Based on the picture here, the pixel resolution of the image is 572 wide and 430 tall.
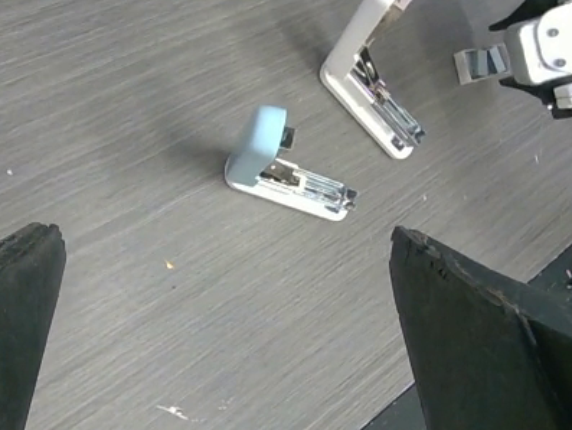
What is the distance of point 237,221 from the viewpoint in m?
0.406

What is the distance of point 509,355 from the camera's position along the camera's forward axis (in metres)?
0.092

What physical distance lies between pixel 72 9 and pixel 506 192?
41.9 cm

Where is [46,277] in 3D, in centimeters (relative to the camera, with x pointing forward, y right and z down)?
(13.4, -5.8, 1.5)

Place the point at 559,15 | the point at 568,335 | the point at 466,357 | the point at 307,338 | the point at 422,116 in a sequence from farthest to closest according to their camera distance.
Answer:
the point at 422,116
the point at 307,338
the point at 559,15
the point at 466,357
the point at 568,335

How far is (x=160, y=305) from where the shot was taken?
1.231ft

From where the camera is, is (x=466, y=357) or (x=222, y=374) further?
(x=222, y=374)

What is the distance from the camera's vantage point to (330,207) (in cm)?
43.1

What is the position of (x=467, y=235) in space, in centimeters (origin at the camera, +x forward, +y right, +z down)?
(52.6, 16.2, 1.8)

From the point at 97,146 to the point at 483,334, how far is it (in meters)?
0.305

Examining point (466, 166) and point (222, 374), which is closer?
point (222, 374)

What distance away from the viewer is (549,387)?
82 mm

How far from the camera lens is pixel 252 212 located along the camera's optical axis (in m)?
0.414

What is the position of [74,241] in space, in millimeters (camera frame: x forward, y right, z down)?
(347, -133, 17)

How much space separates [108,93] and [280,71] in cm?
13.5

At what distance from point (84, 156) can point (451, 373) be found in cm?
29.4

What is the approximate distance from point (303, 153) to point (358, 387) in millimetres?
187

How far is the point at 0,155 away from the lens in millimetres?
325

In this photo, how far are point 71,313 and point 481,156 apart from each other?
1.272 ft

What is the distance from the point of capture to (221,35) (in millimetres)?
404

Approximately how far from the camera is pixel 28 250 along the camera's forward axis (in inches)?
4.77

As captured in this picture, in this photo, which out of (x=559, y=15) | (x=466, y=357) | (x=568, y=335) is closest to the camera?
(x=568, y=335)

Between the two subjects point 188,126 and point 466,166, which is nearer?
point 188,126
